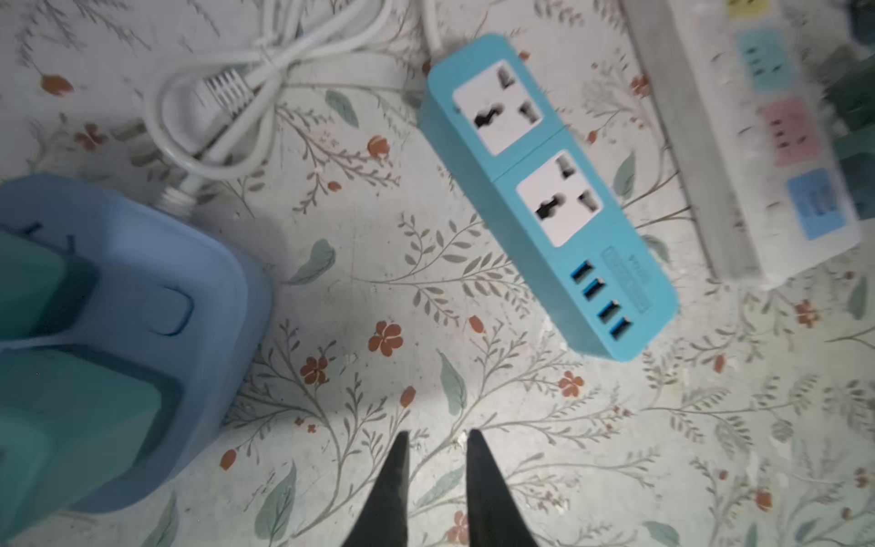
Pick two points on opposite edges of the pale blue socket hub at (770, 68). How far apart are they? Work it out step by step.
Actual size ≈ 3.6 cm
Edges: (754, 30), (779, 90)
Apparent size = sqrt((779 - 754)^2 + (90 - 30)^2) = 65 px
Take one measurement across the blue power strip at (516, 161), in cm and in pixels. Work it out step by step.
Actual size ≈ 15.8 cm
Edges: (446, 58), (643, 348)
Apparent size = sqrt((643 - 446)^2 + (348 - 58)^2) = 351 px
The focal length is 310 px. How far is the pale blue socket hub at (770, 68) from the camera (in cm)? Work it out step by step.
Depth = focal length * actual size / apparent size = 310 * 3.6 / 65 = 17.2 cm
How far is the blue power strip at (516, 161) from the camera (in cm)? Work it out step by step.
Depth = focal length * actual size / apparent size = 310 * 15.8 / 351 = 14.0 cm
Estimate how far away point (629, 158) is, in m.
0.19
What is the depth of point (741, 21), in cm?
17.8
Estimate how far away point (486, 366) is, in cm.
16.2
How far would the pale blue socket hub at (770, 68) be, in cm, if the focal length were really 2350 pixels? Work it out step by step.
Depth = focal length * actual size / apparent size = 2350 * 3.6 / 65 = 130.2 cm
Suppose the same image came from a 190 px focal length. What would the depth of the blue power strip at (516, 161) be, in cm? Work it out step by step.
Depth = focal length * actual size / apparent size = 190 * 15.8 / 351 = 8.6 cm
